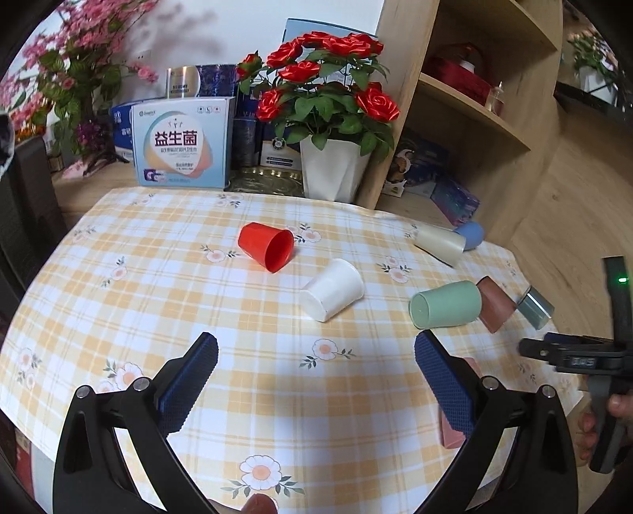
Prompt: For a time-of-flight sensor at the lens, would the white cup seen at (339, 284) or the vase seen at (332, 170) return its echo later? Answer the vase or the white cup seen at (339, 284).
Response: the vase

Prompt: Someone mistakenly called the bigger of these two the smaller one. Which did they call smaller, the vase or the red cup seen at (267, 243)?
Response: the vase

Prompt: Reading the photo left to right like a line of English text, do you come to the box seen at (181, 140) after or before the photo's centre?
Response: before

